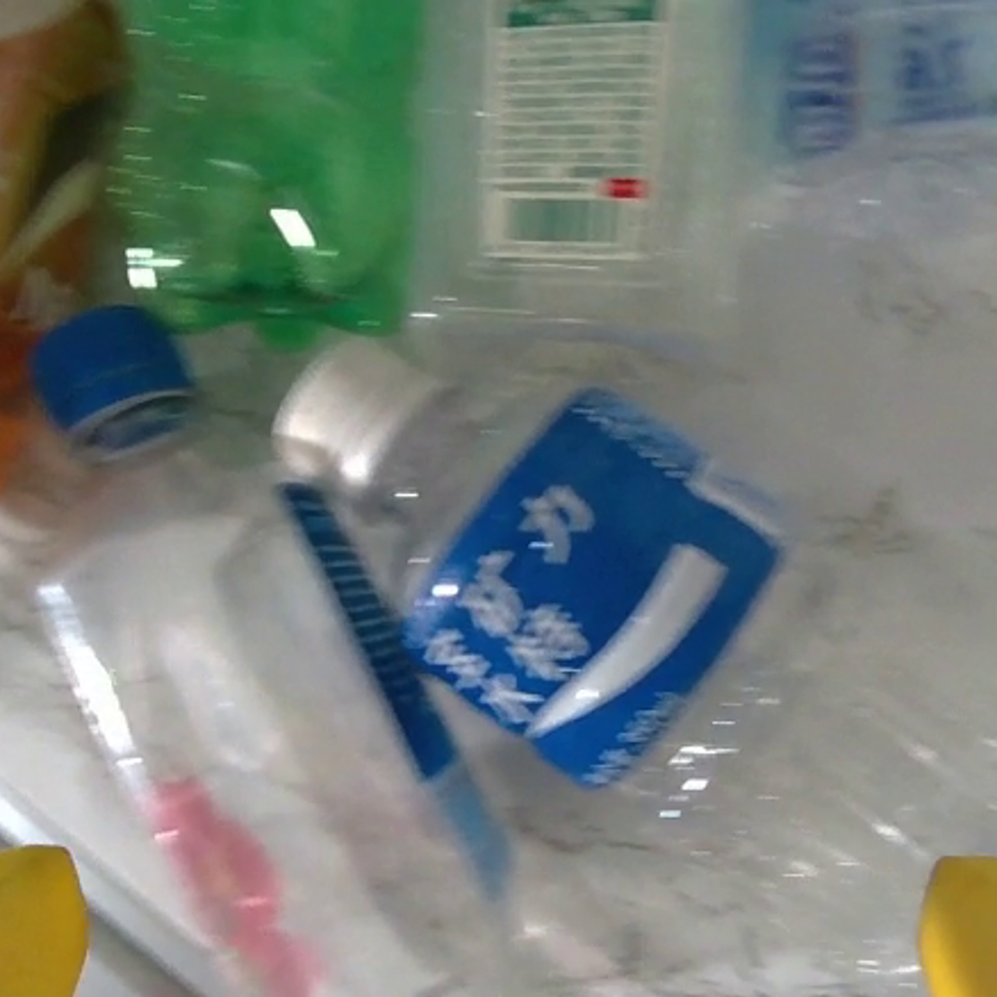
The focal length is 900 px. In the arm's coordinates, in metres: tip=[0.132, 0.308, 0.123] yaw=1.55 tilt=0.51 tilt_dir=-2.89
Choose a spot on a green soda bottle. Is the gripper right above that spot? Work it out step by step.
Green soda bottle: at (262, 171)
Where the gripper would land: (557, 788)
Error right in the picture ≈ -0.055 m
Error up in the picture ≈ 0.113 m
Picture right, in the arm's axes = (cos(yaw), sin(yaw)) = (cos(1.55), sin(1.55)) = (0.021, 1.000)
Picture up, in the arm's axes = (-sin(yaw), cos(yaw)) = (-1.000, 0.021)
Move = error right × picture right + error up × picture up = -0.055 × (0.021, 1.000) + 0.113 × (-1.000, 0.021) = (-0.114, -0.053) m
Target = tip + move = (0.132, 0.308) + (-0.114, -0.053) = (0.018, 0.255) m
Distance to move = √((-0.114)² + (-0.053)²) = 0.126 m
Lined up (within 0.02 m)? 0.126 ≥ 0.02, so no
